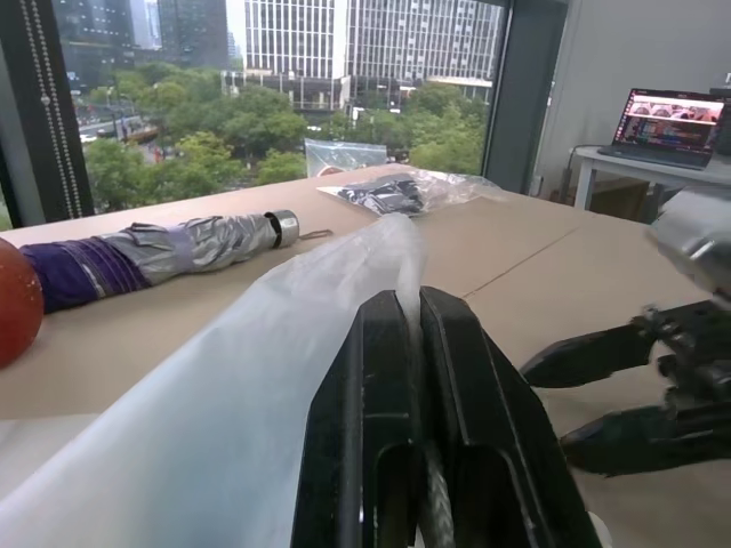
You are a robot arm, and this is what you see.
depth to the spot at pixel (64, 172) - 65.5 cm
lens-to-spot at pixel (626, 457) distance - 17.5 cm
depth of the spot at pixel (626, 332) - 22.0 cm
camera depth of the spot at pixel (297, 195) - 61.5 cm
